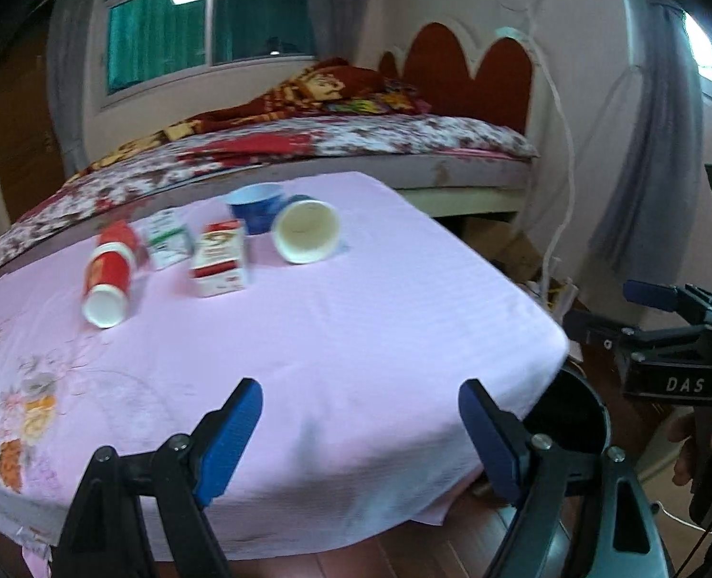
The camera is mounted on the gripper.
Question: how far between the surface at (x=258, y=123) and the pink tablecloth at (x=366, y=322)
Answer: I'd say 116.2 cm.

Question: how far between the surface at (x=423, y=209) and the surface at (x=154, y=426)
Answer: I'd say 82.5 cm.

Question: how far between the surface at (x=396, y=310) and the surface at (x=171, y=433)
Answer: I'd say 20.8 cm.

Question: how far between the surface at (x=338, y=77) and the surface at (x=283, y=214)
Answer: I'd say 138.0 cm.

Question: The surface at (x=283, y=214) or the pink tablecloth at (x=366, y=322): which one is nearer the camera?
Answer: The pink tablecloth at (x=366, y=322), by the look of it.

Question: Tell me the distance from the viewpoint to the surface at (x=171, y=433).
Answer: Roughly 15.6 cm.

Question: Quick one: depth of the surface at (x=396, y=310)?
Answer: 25.5 cm or so.

